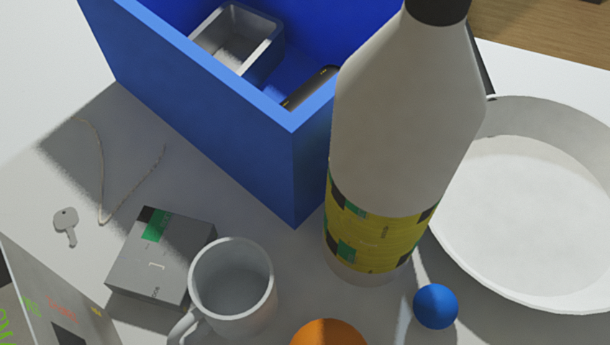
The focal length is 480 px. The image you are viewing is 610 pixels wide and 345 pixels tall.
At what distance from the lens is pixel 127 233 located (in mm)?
484

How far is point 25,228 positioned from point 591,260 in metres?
0.56

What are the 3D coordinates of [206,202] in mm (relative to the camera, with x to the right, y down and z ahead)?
(-103, 31, 502)

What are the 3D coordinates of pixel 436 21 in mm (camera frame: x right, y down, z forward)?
(59, -68, 215)

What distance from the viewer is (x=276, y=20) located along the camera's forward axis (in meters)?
0.57

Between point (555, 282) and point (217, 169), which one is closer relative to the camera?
point (555, 282)

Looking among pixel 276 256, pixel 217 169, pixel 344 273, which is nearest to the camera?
pixel 344 273

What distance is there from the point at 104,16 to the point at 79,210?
19.8 cm

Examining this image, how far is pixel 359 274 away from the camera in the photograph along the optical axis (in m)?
0.43

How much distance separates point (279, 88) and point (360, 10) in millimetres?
142

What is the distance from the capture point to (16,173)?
0.52m

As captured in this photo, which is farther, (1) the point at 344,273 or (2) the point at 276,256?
(2) the point at 276,256

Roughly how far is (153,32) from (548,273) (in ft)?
1.39

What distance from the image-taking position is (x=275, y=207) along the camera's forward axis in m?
0.48

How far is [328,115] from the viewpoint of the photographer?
373 mm

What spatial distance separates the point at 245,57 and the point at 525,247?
0.39 meters

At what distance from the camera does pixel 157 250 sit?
445mm

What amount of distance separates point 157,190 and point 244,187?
3.66 inches

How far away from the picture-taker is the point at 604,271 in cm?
46.1

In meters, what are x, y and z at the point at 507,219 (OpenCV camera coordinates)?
(0.207, 0.048, 0.489)

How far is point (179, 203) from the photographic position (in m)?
0.50

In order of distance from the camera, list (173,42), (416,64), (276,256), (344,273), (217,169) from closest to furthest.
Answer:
1. (416,64)
2. (173,42)
3. (344,273)
4. (276,256)
5. (217,169)

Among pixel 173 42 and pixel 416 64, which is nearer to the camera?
pixel 416 64
